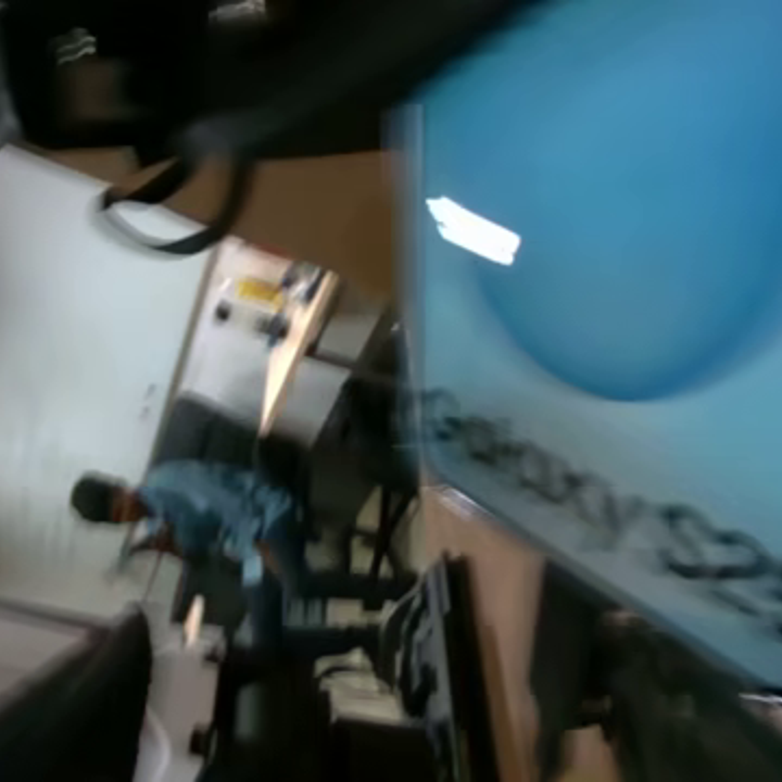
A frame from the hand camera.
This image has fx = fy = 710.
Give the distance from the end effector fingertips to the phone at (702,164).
I'd put it at 7.0 cm.
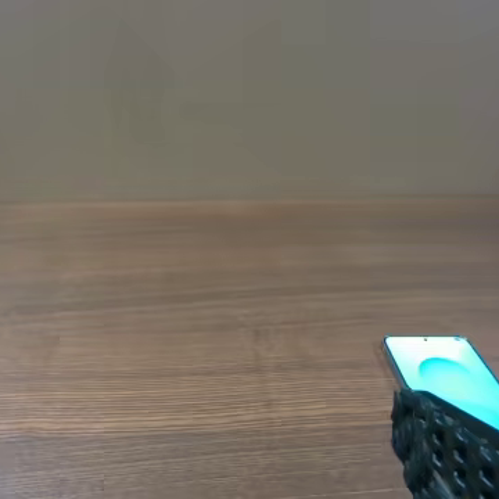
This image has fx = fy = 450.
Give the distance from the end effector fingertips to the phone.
I'd put it at 31.3 cm.
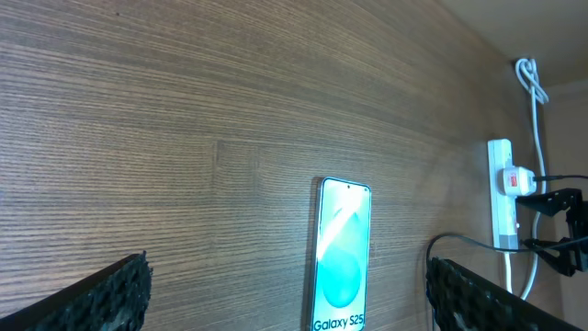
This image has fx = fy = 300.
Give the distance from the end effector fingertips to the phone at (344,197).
I'd put it at 20.4 cm.
